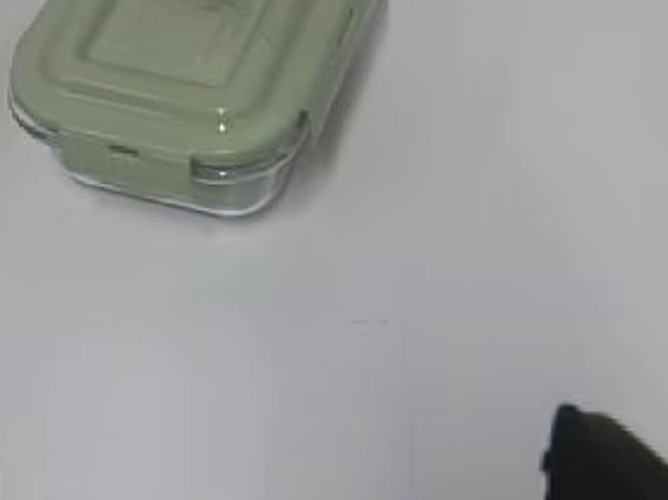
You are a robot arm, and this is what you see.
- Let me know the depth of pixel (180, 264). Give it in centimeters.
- About 41.5 cm.
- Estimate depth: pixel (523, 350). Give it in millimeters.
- It's 395 mm away.
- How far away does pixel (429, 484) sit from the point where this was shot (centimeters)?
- Around 36.8 cm.
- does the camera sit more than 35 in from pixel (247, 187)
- Nope
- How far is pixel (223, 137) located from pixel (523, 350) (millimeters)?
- It's about 122 mm.
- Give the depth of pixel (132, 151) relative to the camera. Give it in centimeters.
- About 38.1 cm.
